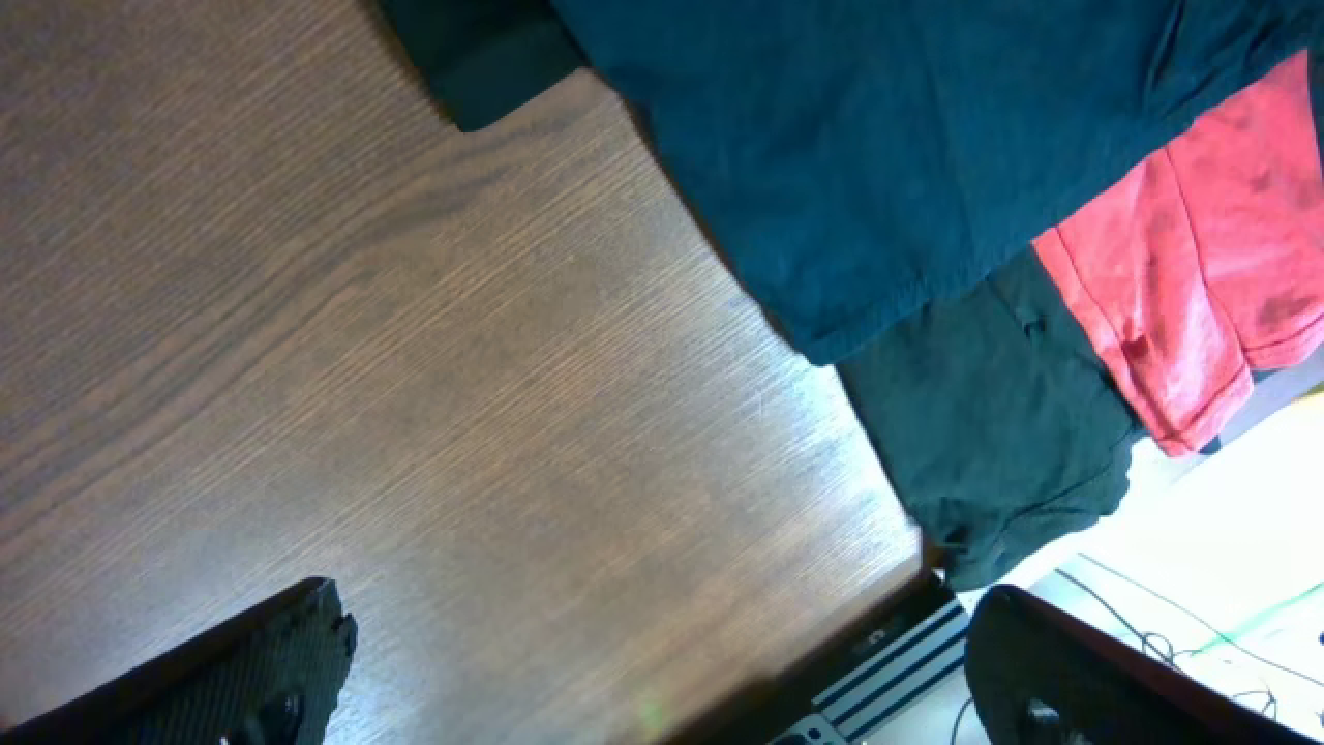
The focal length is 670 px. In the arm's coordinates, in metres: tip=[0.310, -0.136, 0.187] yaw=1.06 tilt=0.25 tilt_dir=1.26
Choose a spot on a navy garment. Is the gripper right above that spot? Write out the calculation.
Navy garment: at (884, 133)
Spot straight below the gripper: (541, 281)
Offset right in the image ≈ 0.133 m
Offset up in the image ≈ 0.057 m
Image right, in the arm's axes = (cos(yaw), sin(yaw)) = (cos(1.06), sin(1.06)) = (0.489, 0.872)
Image up, in the arm's axes = (-sin(yaw), cos(yaw)) = (-0.872, 0.489)
Move = offset right × image right + offset up × image up = 0.133 × (0.489, 0.872) + 0.057 × (-0.872, 0.489) = (0.015, 0.144) m
New position = tip + move = (0.310, -0.136) + (0.015, 0.144) = (0.325, 0.008) m
Length of the move = √(0.015² + 0.144²) = 0.145 m
Lined up (within 0.02 m)? 0.145 ≥ 0.02, so no
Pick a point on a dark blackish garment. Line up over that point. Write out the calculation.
Dark blackish garment: at (489, 48)
Spot straight below the gripper: (541, 281)
Offset right in the image ≈ -0.013 m
Offset up in the image ≈ 0.085 m
Image right, in the arm's axes = (cos(yaw), sin(yaw)) = (cos(1.06), sin(1.06)) = (0.489, 0.872)
Image up, in the arm's axes = (-sin(yaw), cos(yaw)) = (-0.872, 0.489)
Move = offset right × image right + offset up × image up = -0.013 × (0.489, 0.872) + 0.085 × (-0.872, 0.489) = (-0.080, 0.030) m
New position = tip + move = (0.310, -0.136) + (-0.080, 0.030) = (0.230, -0.106) m
Length of the move = √((-0.080)² + 0.030²) = 0.085 m
Lined up before the move (within 0.02 m)? 0.085 ≥ 0.02, so no
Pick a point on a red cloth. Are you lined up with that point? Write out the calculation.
Red cloth: at (1184, 259)
Spot straight below the gripper: (541, 281)
Offset right in the image ≈ 0.299 m
Offset up in the image ≈ 0.000 m
Image right, in the arm's axes = (cos(yaw), sin(yaw)) = (cos(1.06), sin(1.06)) = (0.489, 0.872)
Image up, in the arm's axes = (-sin(yaw), cos(yaw)) = (-0.872, 0.489)
Move = offset right × image right + offset up × image up = 0.299 × (0.489, 0.872) + 0.000 × (-0.872, 0.489) = (0.146, 0.261) m
New position = tip + move = (0.310, -0.136) + (0.146, 0.261) = (0.456, 0.125) m
Length of the move = √(0.146² + 0.261²) = 0.299 m
Lined up (within 0.02 m)? 0.299 ≥ 0.02, so no
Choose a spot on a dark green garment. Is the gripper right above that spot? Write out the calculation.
Dark green garment: at (1004, 431)
Spot straight below the gripper: (541, 281)
Offset right in the image ≈ 0.228 m
Offset up in the image ≈ -0.088 m
Image right, in the arm's axes = (cos(yaw), sin(yaw)) = (cos(1.06), sin(1.06)) = (0.489, 0.872)
Image up, in the arm's axes = (-sin(yaw), cos(yaw)) = (-0.872, 0.489)
Move = offset right × image right + offset up × image up = 0.228 × (0.489, 0.872) + (-0.088) × (-0.872, 0.489) = (0.188, 0.156) m
New position = tip + move = (0.310, -0.136) + (0.188, 0.156) = (0.498, 0.020) m
Length of the move = √(0.188² + 0.156²) = 0.244 m
Lined up (within 0.02 m)? 0.244 ≥ 0.02, so no
